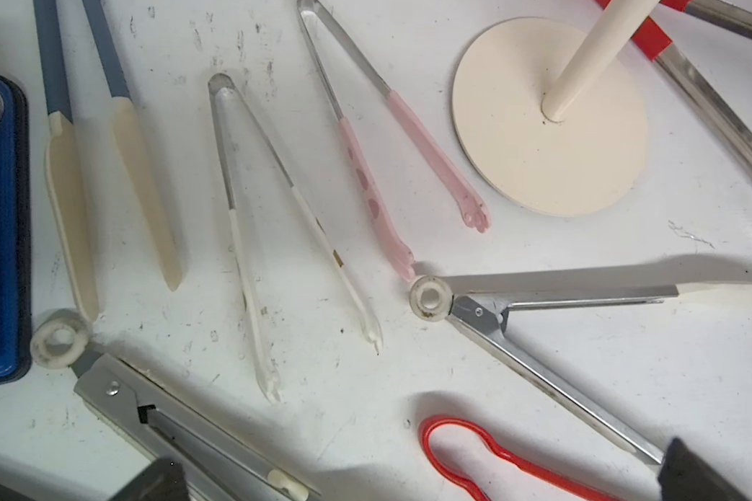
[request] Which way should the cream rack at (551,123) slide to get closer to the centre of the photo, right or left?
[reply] Left
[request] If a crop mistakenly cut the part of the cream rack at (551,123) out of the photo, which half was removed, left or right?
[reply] Right
